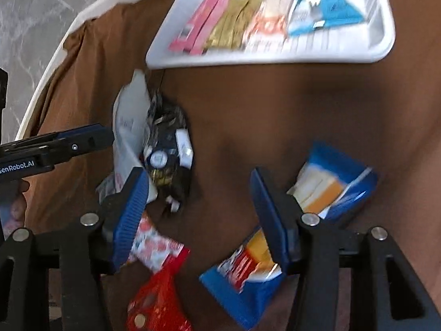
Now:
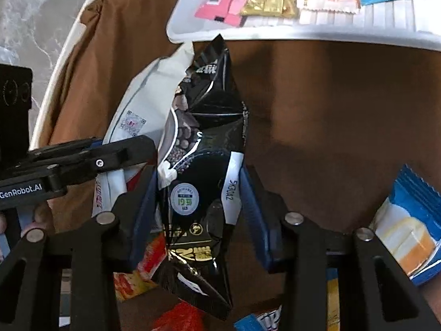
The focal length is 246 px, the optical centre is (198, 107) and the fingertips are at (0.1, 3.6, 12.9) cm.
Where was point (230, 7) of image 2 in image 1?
[195, 41]
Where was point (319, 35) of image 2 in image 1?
[256, 60]
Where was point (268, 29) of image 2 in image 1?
[221, 57]
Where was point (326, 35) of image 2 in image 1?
[261, 60]
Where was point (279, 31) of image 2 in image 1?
[229, 58]
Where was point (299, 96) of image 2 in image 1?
[240, 102]
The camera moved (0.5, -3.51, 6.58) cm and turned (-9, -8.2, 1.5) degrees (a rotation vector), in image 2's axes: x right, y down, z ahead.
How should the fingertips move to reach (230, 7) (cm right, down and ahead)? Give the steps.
Match in image 1: (195, 41)
Lens distortion: too large to triangulate
Depth: about 21.0 cm
Right of the camera: about 2.9 cm
Down from the camera: about -9.2 cm
Offset = (right, down, depth) - fingertips = (2.9, -9.2, 21.0) - (0.1, 3.6, 12.9) = (2.8, -12.8, 8.1) cm
Is that point where the fingertips would close? no
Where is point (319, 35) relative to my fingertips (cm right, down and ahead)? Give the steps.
Match in image 1: (256, 60)
Lens distortion: too large to triangulate
Depth: about 13.1 cm
Right of the camera: about 7.3 cm
Down from the camera: about -4.3 cm
Offset = (right, down, depth) - fingertips = (7.3, -4.3, 13.1) - (0.1, 3.6, 12.9) = (7.2, -7.9, 0.2) cm
Is that point where the fingertips would close? no
